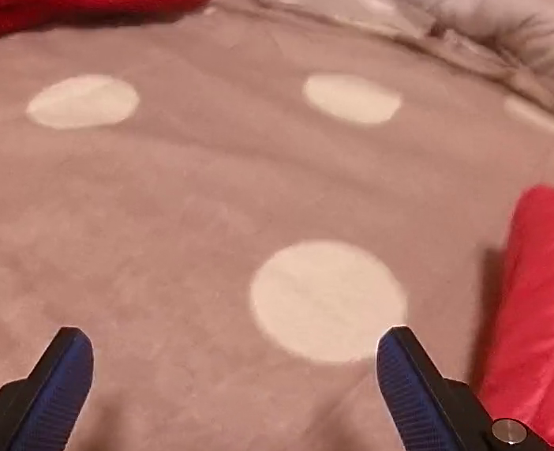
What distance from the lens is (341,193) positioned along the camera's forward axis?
245 mm

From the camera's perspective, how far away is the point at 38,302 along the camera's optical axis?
0.555 ft

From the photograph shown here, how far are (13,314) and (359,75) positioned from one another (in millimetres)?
281

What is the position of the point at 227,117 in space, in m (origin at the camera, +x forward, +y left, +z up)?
(0.276, 0.028, 0.062)

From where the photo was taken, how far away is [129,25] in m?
0.35

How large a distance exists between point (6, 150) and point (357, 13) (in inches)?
13.59

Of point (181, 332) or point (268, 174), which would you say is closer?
point (181, 332)

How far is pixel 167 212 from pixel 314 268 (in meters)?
0.07

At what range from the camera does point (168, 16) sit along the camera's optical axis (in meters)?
0.37

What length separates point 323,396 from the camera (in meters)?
0.17

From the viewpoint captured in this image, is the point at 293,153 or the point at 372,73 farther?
the point at 372,73

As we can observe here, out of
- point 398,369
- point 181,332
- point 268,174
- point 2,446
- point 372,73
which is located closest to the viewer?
point 2,446

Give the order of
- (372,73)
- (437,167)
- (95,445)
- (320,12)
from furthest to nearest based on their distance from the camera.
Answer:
(320,12)
(372,73)
(437,167)
(95,445)

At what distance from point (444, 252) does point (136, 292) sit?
145 mm

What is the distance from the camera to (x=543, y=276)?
0.557 ft

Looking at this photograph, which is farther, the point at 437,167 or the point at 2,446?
the point at 437,167

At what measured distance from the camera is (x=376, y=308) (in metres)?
0.20

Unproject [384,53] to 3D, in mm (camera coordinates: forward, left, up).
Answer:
(381, -91, 142)

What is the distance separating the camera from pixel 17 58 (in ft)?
0.96

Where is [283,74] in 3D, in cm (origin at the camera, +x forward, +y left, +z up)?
(32.4, -0.5, 10.3)

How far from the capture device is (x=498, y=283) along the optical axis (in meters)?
0.22

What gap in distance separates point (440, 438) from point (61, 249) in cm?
16.6

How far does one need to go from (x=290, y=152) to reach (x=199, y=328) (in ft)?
0.40
